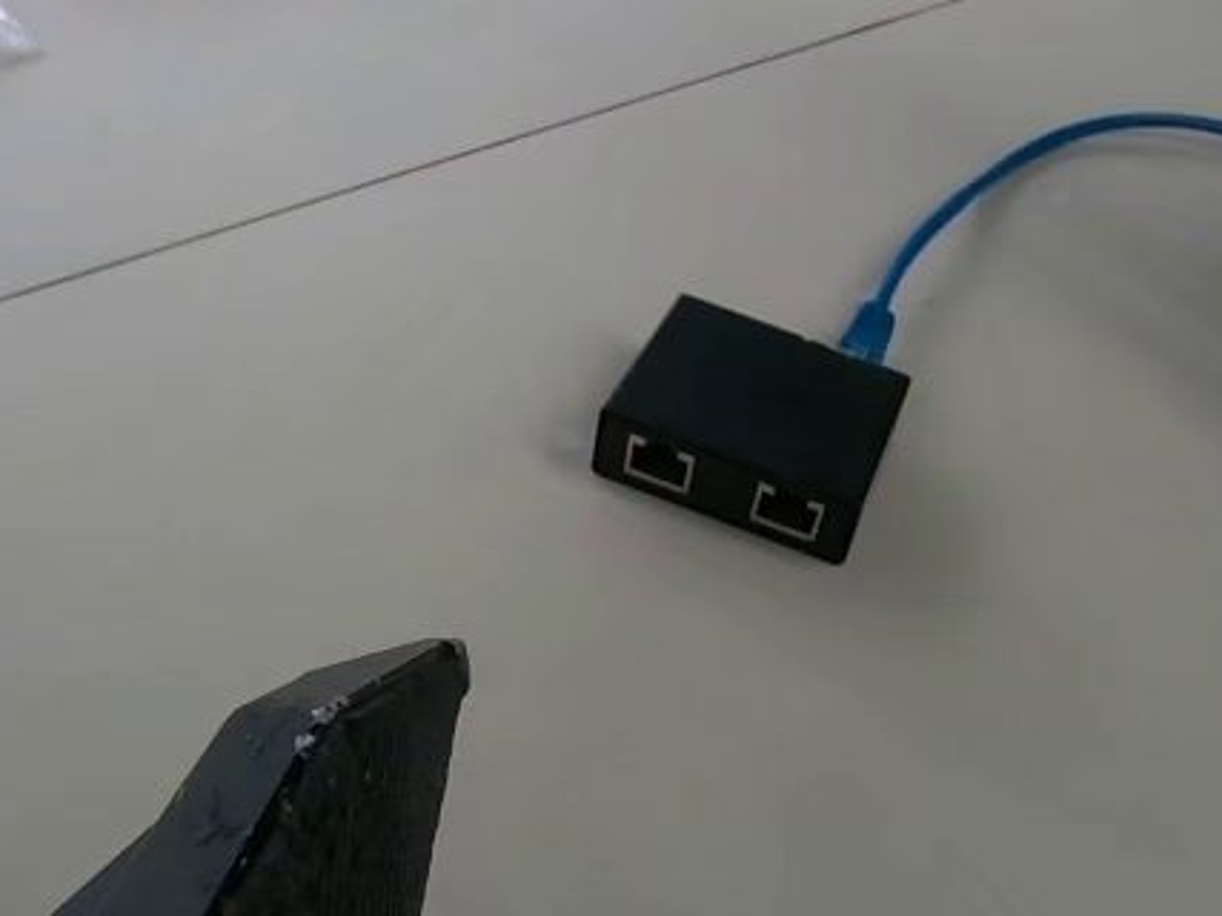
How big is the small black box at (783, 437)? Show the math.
True size ≈ 4.9 cm
Opposite edges: (624, 379), (874, 470)
Apparent size = √((874 - 624)² + (470 - 379)²) = 266 px
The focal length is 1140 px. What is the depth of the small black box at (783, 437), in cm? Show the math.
Depth = focal length · true size / apparent size = 1140 · 4.9 / 266 = 21.0 cm
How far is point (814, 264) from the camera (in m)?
0.259
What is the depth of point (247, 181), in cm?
24.5
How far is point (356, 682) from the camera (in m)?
0.081
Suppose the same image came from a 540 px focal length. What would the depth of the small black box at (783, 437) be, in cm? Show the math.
Depth = focal length · true size / apparent size = 540 · 4.9 / 266 = 9.9 cm
